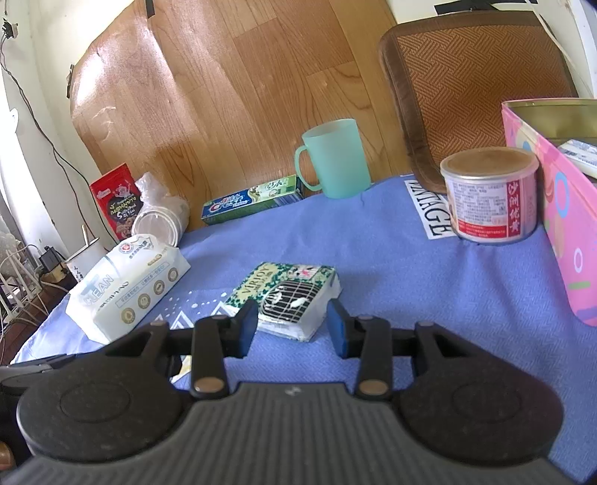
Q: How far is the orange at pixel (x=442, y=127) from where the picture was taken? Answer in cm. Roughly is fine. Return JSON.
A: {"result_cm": null}
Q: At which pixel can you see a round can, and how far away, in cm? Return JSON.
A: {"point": [489, 198], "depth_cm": 15}
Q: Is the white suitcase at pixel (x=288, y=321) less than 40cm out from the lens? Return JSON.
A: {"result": null}
